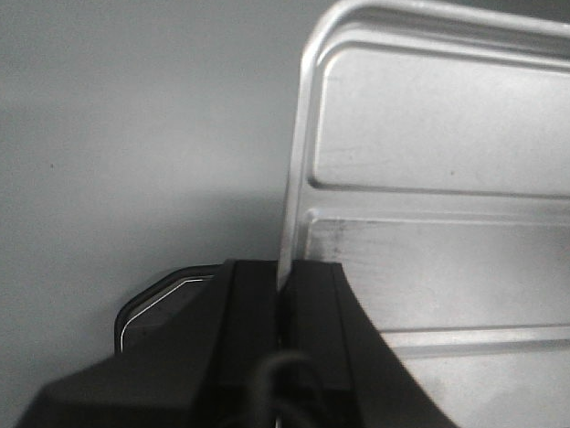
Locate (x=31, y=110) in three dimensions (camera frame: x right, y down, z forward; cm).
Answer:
(-51.6, -21.1, 90.1)

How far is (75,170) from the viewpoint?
90.2 cm

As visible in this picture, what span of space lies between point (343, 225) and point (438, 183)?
2.9cm

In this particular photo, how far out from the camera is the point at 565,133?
14.2 cm

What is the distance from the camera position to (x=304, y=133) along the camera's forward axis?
123 millimetres

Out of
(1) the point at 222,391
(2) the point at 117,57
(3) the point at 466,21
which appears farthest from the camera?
(2) the point at 117,57

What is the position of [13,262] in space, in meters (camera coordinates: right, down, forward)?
(-0.554, 0.098, 0.916)

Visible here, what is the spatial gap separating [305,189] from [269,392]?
59mm

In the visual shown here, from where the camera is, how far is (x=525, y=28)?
130 mm

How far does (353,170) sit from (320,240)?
2.2cm

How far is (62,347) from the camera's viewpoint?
98.7cm

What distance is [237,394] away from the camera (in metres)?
0.079

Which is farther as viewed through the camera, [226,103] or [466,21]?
[226,103]

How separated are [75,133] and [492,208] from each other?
0.907 meters

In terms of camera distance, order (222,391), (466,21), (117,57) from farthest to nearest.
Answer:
(117,57) > (466,21) > (222,391)

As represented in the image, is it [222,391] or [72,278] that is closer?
[222,391]

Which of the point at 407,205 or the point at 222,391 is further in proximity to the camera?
the point at 407,205

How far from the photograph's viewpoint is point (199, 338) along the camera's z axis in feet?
0.262

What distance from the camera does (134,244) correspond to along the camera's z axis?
3.107 feet

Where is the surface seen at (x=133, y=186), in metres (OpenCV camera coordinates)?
(-0.312, -0.058, 0.920)

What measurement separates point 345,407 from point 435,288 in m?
0.074

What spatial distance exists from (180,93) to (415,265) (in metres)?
0.855

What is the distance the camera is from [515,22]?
128 mm
